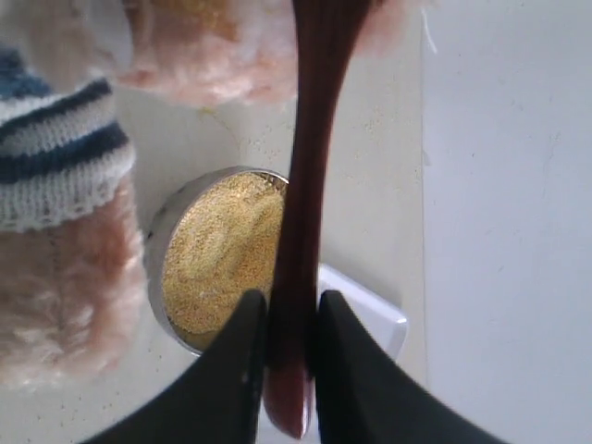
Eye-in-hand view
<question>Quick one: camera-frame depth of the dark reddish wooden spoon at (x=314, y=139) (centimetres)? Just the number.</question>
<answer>10.7</answer>
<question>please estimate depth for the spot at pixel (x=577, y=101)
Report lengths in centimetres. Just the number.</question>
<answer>45.4</answer>
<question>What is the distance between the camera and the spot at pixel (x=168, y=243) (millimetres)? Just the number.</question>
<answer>279</answer>
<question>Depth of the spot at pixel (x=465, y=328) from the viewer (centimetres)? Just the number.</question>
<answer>64.1</answer>
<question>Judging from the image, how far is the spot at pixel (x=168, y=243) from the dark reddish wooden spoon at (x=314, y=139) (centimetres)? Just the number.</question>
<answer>19.4</answer>
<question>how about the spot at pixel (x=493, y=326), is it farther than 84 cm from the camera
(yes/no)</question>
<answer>no</answer>
